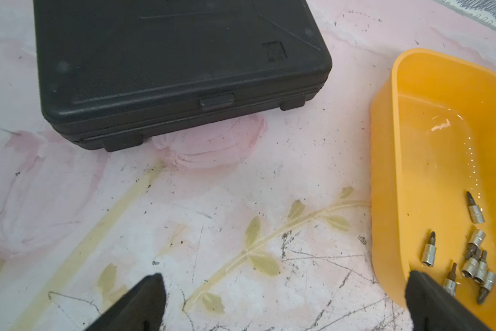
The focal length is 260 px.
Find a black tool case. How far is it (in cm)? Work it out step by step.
Location: (179, 35)
Endpoints: (36, 39), (313, 20)
Size in pixels = √((313 - 36)² + (39 - 20)²) = 278 px
Physical size ≈ 22.0 cm
Depth = focal length × physical size / size in pixels = 260 × 22.0 / 278 = 20.6 cm
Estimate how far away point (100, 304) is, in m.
0.189
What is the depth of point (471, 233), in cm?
27.8
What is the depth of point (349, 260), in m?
0.241
